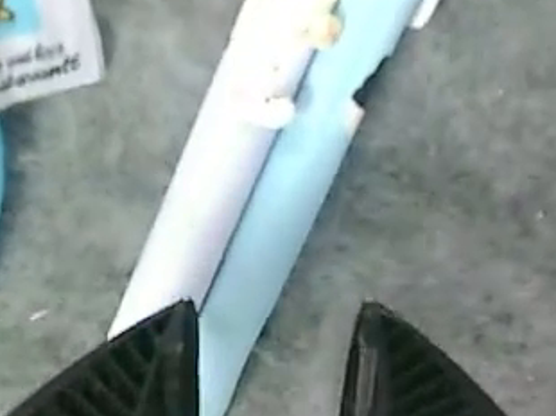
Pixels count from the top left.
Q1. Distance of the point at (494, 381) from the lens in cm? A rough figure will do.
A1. The camera is 15 cm from the point at (494, 381).

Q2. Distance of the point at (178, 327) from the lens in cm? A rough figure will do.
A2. The camera is 12 cm from the point at (178, 327).

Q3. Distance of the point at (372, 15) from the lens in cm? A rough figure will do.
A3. The camera is 12 cm from the point at (372, 15).

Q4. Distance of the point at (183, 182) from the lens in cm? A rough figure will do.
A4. The camera is 13 cm from the point at (183, 182).

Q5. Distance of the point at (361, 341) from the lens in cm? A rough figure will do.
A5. The camera is 12 cm from the point at (361, 341).

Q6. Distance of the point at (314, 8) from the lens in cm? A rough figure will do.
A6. The camera is 12 cm from the point at (314, 8).

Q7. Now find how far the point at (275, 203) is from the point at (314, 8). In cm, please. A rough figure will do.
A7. It's about 3 cm.

